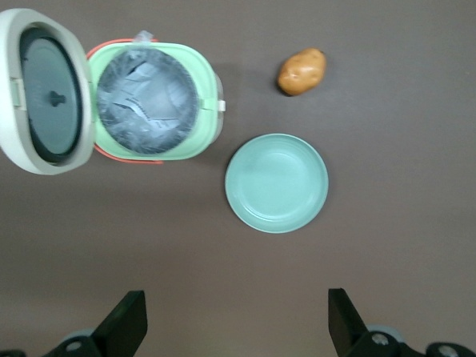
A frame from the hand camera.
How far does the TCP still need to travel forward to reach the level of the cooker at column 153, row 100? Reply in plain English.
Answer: Along the tool axis, the cooker at column 153, row 100 sits beyond the tool tip by 287 mm.
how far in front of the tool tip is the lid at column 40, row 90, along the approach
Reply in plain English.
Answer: The gripper's remaining advance to be level with the lid at column 40, row 90 is 200 mm.
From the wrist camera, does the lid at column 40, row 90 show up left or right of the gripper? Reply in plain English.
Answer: To center on the lid at column 40, row 90, the arm must translate left.
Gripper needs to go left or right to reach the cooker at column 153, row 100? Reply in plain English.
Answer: In the photo, the cooker at column 153, row 100 is found to the left of the gripper.
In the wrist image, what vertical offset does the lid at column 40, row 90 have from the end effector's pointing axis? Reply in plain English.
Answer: The up/down move of the end effector in its own frame that lines it up with the lid at column 40, row 90 is 128 mm up.
